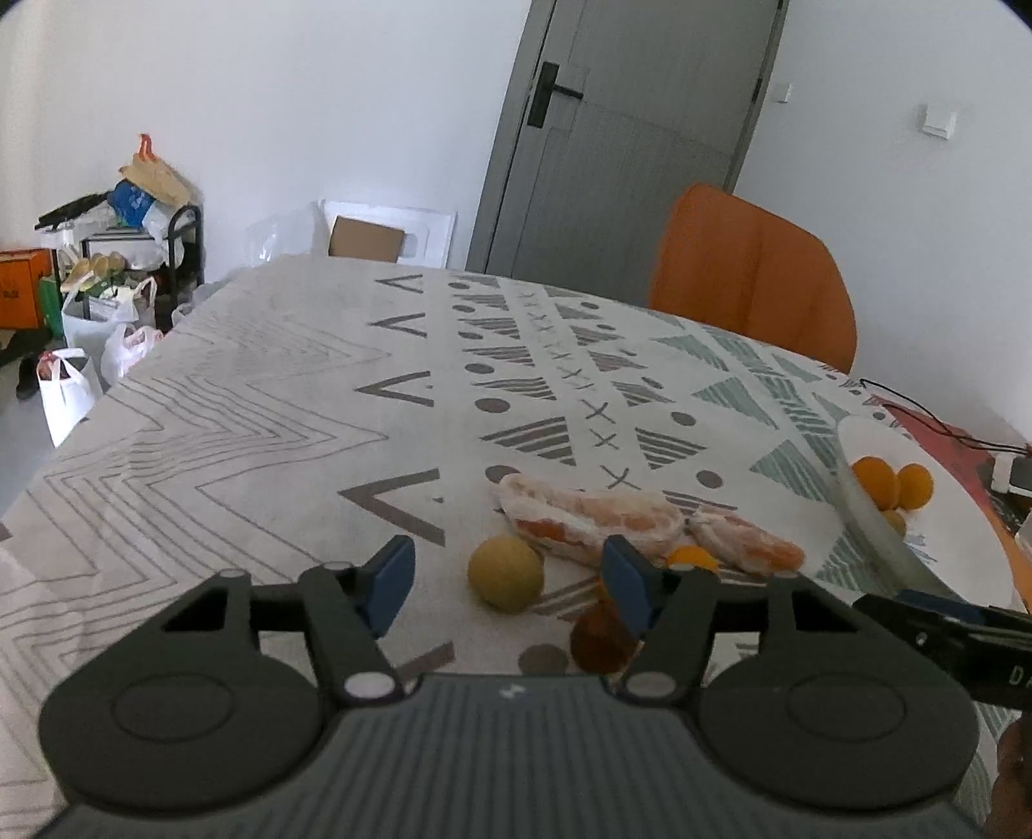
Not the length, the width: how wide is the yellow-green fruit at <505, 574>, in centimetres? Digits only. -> 2.9
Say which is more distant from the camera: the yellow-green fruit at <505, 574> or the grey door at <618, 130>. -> grey door
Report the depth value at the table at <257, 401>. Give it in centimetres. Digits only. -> 22.5
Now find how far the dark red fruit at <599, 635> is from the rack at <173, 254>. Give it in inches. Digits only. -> 67.0
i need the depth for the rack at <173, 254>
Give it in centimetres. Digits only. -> 121.8
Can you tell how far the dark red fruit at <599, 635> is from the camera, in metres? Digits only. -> 0.151
